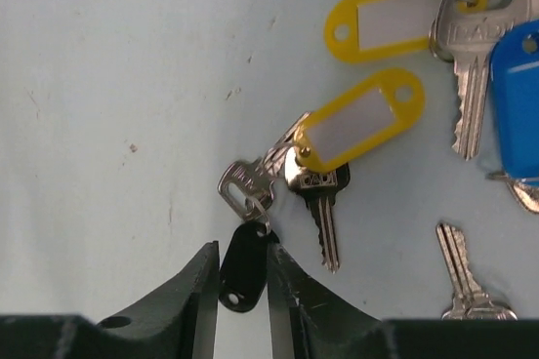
### After rotating the frame by 180°, which direction from the yellow-tagged key at pixel (385, 103), left or right, would you look to find the silver key at pixel (466, 35)?
Left

### To carry the blue-tagged key at pixel (521, 59) over to the yellow-tagged key at pixel (385, 103), should the arm head toward the left side of the frame?
Yes

### With 12 o'clock as straight ahead, which is closer to the direction of the blue-tagged key at pixel (521, 59) for a viewer at the camera looking where it looks: 9 o'clock or 3 o'clock?
3 o'clock

### If you swept your eyes down from the top edge of the picture, which of the yellow-tagged key at pixel (385, 103) or the silver key at pixel (466, 35) would you come to first?
The silver key

